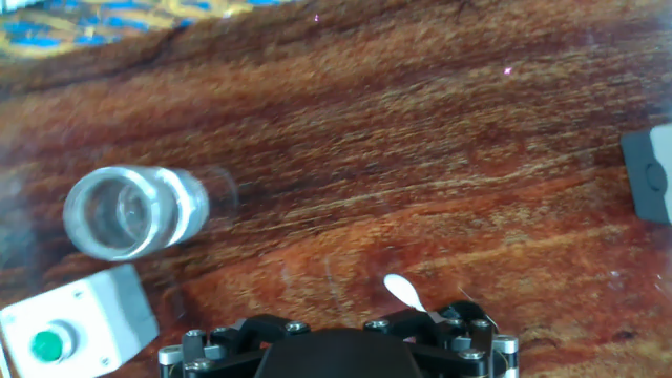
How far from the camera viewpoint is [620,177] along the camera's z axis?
395mm

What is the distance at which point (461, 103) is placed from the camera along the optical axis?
396 millimetres

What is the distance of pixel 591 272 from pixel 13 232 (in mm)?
492

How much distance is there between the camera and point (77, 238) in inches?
12.16

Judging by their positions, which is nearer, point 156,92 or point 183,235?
point 183,235

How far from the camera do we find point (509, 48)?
0.39m

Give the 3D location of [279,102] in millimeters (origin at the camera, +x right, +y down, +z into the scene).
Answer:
(-51, -79, 399)

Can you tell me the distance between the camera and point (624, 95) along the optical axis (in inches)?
15.46

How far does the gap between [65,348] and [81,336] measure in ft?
0.04

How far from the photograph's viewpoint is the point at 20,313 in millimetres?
336

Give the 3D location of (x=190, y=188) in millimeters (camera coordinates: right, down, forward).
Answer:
(-118, -6, 375)

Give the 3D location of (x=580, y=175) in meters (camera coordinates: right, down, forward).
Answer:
(0.199, -0.017, 0.395)

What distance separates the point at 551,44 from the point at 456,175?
13.3 cm

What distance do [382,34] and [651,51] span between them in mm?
222

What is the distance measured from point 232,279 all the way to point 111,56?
0.702 feet

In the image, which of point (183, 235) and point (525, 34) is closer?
point (183, 235)

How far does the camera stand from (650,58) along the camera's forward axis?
39.1 centimetres

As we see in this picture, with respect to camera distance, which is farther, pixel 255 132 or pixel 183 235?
pixel 255 132

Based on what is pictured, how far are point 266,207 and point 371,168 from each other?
3.74 inches

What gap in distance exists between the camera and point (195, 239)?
0.40 m

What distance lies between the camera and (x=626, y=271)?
1.302ft
